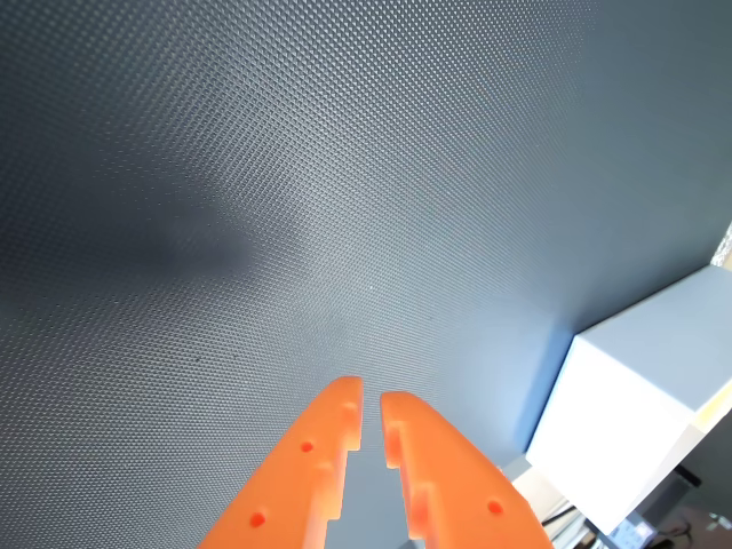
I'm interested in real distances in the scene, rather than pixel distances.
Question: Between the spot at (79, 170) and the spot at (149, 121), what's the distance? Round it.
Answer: 2 centimetres.

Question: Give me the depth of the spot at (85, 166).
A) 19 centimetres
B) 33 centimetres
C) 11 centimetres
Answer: C)

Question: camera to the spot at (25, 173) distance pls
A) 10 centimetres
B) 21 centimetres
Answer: A)

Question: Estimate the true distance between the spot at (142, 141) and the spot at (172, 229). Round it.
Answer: 3 centimetres.

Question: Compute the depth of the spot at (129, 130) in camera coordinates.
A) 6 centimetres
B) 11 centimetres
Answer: B)

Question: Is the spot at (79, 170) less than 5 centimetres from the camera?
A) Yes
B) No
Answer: B)

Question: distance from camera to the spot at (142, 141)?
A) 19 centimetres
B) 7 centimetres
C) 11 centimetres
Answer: C)

